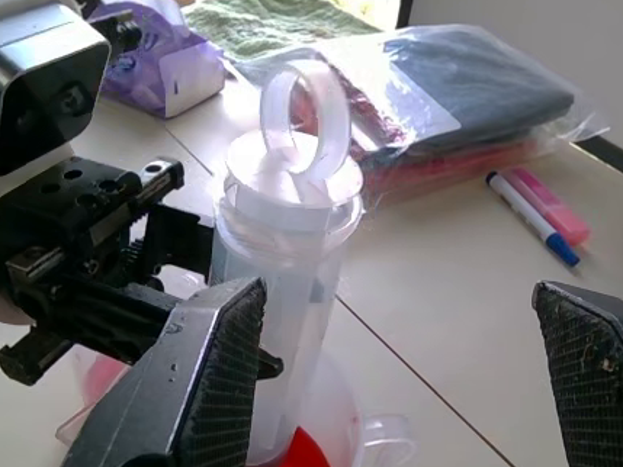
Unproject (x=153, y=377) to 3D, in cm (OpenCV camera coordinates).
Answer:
(-1.9, 1.7, 6.9)

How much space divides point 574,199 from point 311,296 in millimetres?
447

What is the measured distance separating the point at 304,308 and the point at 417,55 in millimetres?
469

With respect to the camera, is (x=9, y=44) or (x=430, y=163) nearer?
(x=9, y=44)

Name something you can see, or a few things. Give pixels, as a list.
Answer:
- plunger ring [301, 102]

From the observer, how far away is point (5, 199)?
0.18m

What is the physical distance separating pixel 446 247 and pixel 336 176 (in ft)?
1.05

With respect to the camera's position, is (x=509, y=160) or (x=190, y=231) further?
(x=509, y=160)

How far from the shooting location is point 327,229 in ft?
0.53

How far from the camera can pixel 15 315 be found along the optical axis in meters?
0.20

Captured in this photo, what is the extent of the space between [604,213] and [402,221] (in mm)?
204

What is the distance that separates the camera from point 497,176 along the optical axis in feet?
1.76

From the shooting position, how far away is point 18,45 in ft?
0.52

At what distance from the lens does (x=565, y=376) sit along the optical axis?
8.6 cm

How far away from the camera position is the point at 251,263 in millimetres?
171

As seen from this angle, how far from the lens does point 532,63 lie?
62.9 cm

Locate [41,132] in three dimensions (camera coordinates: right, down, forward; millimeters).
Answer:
(-80, -30, 179)
